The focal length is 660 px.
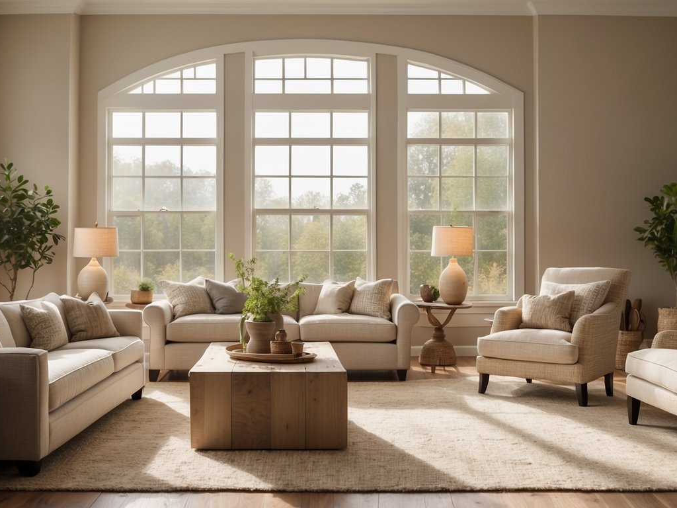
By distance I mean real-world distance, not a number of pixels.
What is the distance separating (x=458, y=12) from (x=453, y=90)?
780 millimetres

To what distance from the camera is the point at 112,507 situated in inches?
110

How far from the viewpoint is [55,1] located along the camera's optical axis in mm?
6531

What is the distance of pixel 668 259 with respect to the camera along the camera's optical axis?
6.47 metres

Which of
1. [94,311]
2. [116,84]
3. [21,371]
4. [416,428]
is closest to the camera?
[21,371]

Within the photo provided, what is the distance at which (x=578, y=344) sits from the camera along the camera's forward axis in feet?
15.6

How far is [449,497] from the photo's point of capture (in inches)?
116

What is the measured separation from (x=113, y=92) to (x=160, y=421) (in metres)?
3.94

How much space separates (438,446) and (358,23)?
4.70 metres

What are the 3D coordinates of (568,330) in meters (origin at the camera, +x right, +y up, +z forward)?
(1.75, -0.58, 5.09)

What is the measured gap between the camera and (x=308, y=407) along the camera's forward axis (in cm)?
361

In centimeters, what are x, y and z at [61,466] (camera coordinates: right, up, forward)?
(-139, -107, 331)

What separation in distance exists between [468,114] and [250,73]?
2313 millimetres

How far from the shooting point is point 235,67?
6811 millimetres

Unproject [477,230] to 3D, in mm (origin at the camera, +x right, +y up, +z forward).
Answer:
(1451, 246, 6959)

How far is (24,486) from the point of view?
9.91 ft

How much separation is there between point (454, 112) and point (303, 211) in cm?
190

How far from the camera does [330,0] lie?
669cm

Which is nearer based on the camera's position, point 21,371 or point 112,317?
point 21,371

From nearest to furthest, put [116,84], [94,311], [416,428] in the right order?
[416,428], [94,311], [116,84]

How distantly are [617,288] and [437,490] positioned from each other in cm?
283

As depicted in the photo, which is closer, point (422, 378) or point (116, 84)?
point (422, 378)

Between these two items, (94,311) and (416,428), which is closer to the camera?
(416,428)
